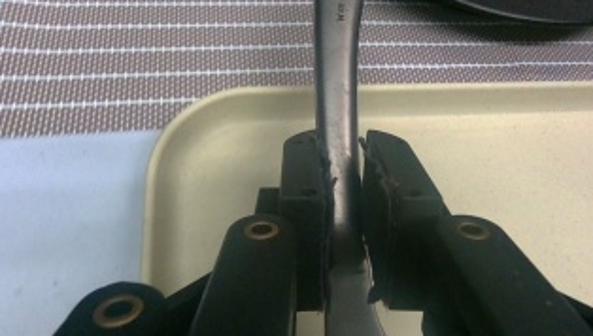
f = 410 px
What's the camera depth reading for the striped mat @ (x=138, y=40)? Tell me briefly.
16.6cm or so.
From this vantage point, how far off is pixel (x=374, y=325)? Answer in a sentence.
Pixel (x=374, y=325) sits about 8.4cm away.
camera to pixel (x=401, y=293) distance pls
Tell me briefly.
Depth: 7.8cm.
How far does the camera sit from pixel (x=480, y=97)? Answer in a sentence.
Its depth is about 15.9cm.
